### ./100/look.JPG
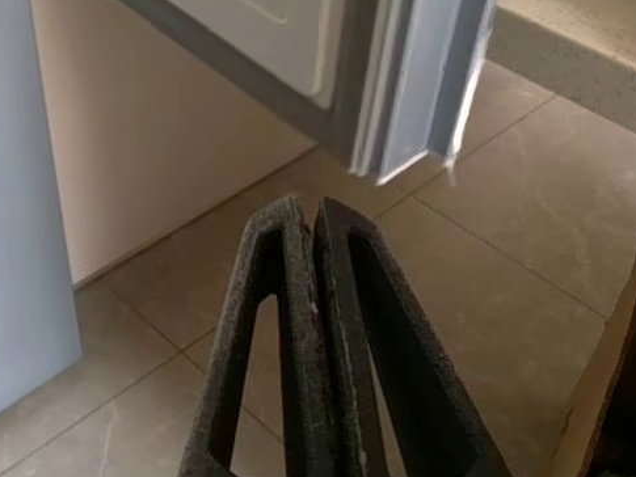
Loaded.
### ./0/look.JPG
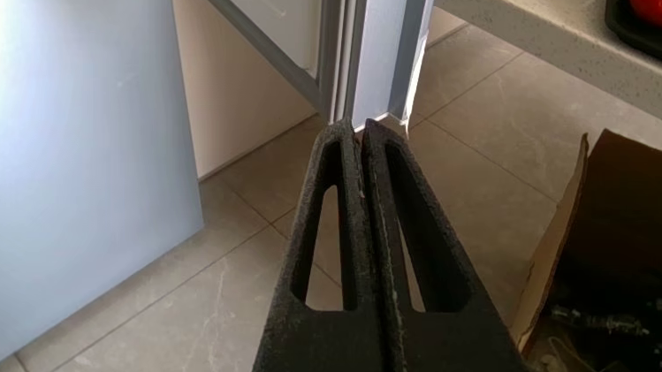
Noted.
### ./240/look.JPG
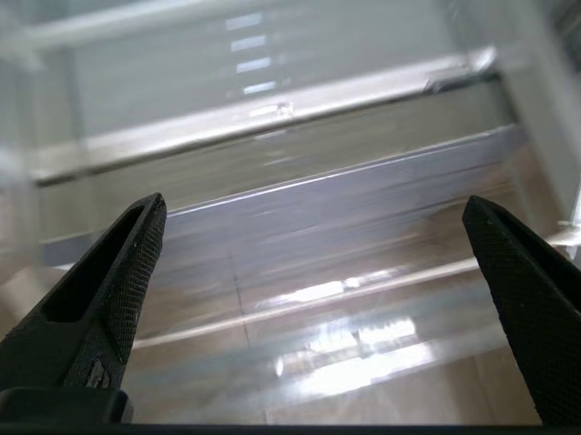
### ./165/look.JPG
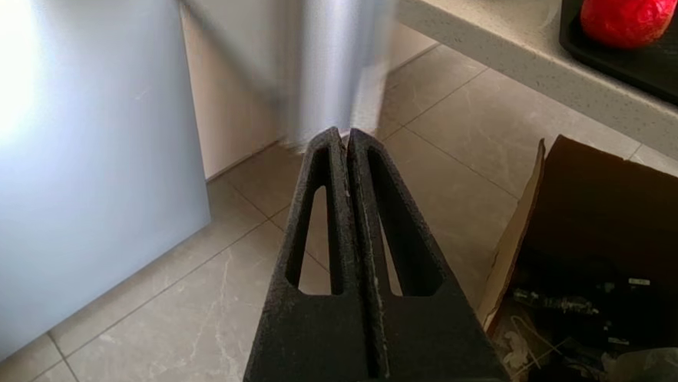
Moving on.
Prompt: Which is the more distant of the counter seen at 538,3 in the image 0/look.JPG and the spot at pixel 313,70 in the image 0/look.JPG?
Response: the counter seen at 538,3 in the image 0/look.JPG

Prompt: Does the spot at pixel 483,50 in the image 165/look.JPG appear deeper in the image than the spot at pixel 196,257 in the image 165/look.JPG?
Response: no

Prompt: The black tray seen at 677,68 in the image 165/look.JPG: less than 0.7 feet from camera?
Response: no

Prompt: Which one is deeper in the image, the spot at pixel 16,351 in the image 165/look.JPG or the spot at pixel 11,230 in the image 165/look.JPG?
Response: the spot at pixel 16,351 in the image 165/look.JPG

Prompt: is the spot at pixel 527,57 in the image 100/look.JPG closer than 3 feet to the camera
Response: yes

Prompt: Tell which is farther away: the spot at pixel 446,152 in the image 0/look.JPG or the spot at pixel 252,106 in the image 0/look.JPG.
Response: the spot at pixel 446,152 in the image 0/look.JPG

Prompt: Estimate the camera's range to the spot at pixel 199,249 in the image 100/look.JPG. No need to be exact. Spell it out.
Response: five feet

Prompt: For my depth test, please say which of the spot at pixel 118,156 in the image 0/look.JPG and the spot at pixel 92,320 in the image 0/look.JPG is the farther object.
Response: the spot at pixel 92,320 in the image 0/look.JPG

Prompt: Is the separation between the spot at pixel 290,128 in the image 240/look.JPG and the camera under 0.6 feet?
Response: no

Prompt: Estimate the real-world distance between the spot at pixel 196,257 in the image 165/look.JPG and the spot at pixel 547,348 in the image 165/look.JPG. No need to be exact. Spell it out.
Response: three feet

